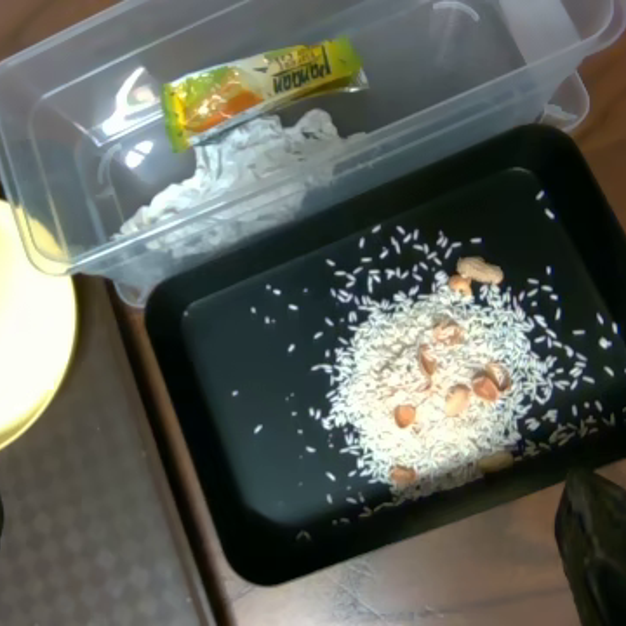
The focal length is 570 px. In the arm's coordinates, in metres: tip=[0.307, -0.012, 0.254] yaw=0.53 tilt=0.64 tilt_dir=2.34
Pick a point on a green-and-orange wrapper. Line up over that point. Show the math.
Green-and-orange wrapper: at (253, 91)
Going straight down, the gripper lands at: (346, 445)
Error right in the picture ≈ -0.055 m
Error up in the picture ≈ 0.225 m
Picture right, in the arm's axes = (cos(yaw), sin(yaw)) = (cos(0.53), sin(0.53)) = (0.863, 0.506)
Picture up, in the arm's axes = (-sin(yaw), cos(yaw)) = (-0.506, 0.863)
Move = error right × picture right + error up × picture up = -0.055 × (0.863, 0.506) + 0.225 × (-0.506, 0.863) = (-0.161, 0.166) m
New position = tip + move = (0.307, -0.012) + (-0.161, 0.166) = (0.146, 0.154) m
Distance to move = √((-0.161)² + 0.166²) = 0.231 m
Lined up before the move (within 0.02 m)? 0.231 ≥ 0.02, so no
